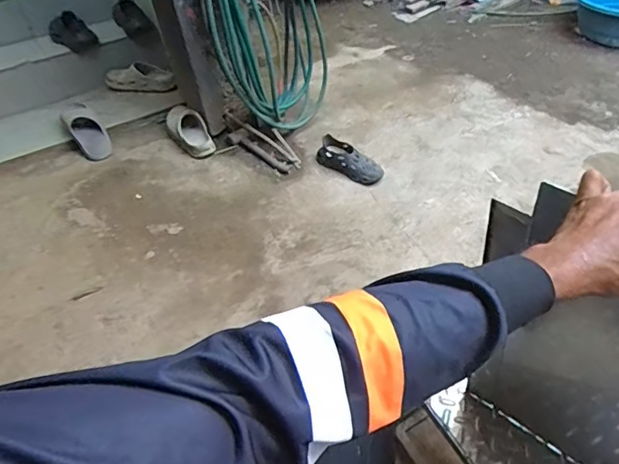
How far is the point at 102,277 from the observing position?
1534 mm

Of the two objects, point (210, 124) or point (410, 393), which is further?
point (210, 124)

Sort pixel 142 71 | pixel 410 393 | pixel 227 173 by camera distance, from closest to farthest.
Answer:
pixel 410 393 → pixel 227 173 → pixel 142 71

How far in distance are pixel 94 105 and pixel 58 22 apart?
0.347m

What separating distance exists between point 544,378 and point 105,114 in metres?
1.901

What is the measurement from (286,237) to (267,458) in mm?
1304

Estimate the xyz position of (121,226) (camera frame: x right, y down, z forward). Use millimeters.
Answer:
(-595, -22, 1695)

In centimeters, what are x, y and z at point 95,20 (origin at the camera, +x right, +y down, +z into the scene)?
(-86.8, -87.4, 211.9)

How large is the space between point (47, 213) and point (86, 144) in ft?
1.043

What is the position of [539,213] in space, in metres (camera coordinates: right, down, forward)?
(0.241, -0.019, 0.493)

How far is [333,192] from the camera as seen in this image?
1753 millimetres

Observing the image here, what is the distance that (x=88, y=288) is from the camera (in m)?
1.507

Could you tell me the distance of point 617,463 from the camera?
72.3 centimetres

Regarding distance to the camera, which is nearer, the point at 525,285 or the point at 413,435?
the point at 525,285

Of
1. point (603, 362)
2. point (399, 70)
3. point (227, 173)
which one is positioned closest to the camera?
point (603, 362)

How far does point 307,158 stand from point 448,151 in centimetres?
55.9

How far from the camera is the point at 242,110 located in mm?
1976

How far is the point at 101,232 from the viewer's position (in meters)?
1.672

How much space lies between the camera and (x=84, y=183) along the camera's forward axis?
5.882 feet

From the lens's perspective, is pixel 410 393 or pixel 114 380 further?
pixel 410 393

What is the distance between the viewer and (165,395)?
28.2 centimetres

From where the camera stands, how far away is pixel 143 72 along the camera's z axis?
6.868ft

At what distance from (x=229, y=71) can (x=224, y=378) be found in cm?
173.5
